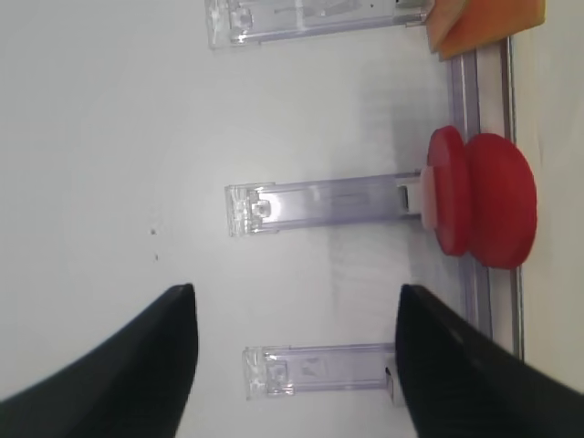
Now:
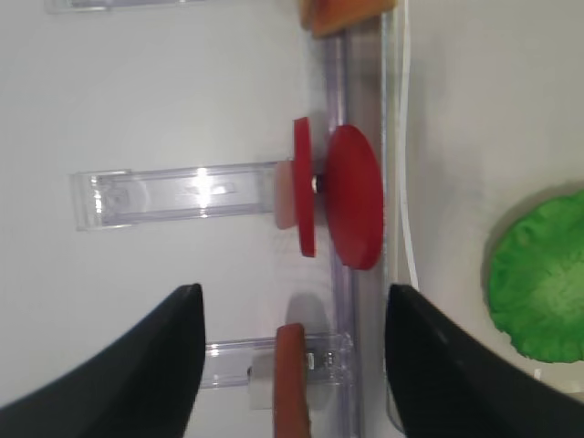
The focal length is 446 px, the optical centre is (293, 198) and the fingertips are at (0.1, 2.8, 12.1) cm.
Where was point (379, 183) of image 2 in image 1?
[533, 181]
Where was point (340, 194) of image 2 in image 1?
[484, 198]
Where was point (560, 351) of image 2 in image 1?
out of view
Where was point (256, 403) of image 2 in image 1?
[397, 402]
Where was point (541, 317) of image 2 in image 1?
out of view
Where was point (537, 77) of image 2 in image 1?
out of view
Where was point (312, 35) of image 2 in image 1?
[439, 57]
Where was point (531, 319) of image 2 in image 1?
out of view
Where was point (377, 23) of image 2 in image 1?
[504, 43]
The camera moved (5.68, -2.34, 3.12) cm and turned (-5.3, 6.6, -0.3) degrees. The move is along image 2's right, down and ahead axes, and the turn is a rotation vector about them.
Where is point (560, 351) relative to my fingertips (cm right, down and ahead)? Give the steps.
In image 1: out of view, so can't triangulate
Depth by eye ≈ 30.5 cm
Right of the camera ≈ 18.1 cm
Down from the camera ≈ 10.4 cm
From the fingertips = (right, down, depth) - fingertips = (18.1, 10.4, 30.5) - (0.1, 2.8, 12.1) = (18.0, 7.6, 18.4) cm
Between the fingers? no
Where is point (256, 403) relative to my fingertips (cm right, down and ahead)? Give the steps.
In image 1: (397, 402)
Lens distortion: small
With the camera's turn undone = (397, 402) rotated by (5.3, -6.6, 0.3) degrees = (340, 351)
Disparity in x = 340 - 256 = 84 px
Pixels from centre = 340 - 293 = 47 px
Depth = (focal length * move right - pixels from centre * move ahead) / disparity = (446 * 5.68 - 47 * 3.12) / 84 = (2533.28 - 146.64) / 84 = 2386.64 / 84 = 28.4 cm
Right of the camera = (x - centre x) * depth / focal length = (256 - 293) * 28.4 / 446 = -2.4 cm
Down from the camera = (y - centre y) * depth / focal length = (403 - 198) * 28.4 / 446 = 13.1 cm
From the fingertips = (right, down, depth) - fingertips = (-2.4, 13.1, 28.4) - (0.1, 2.8, 12.1) = (-2.5, 10.3, 16.3) cm
Between the fingers? no
